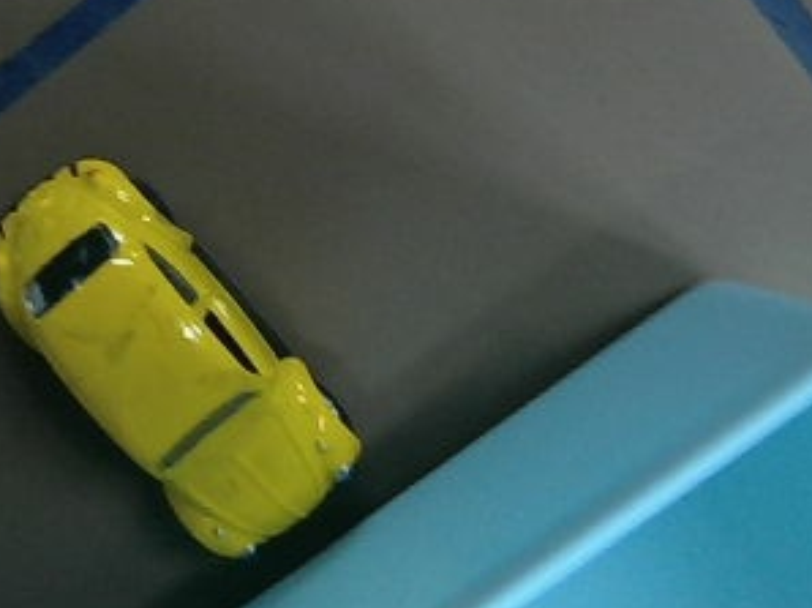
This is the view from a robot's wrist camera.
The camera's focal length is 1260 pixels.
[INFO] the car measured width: 46mm.
